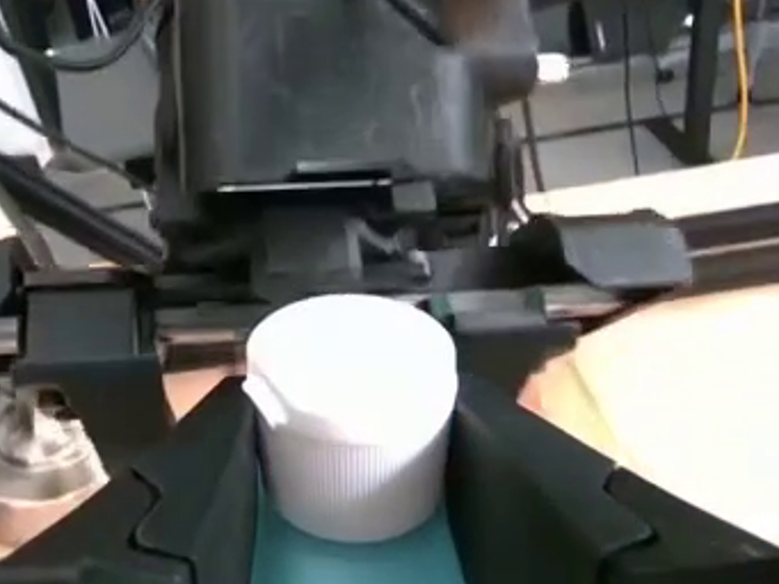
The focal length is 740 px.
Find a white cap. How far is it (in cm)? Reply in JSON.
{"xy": [350, 386], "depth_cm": 9.0}
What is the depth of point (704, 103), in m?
2.27
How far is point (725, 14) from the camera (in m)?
2.12
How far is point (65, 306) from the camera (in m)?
0.16
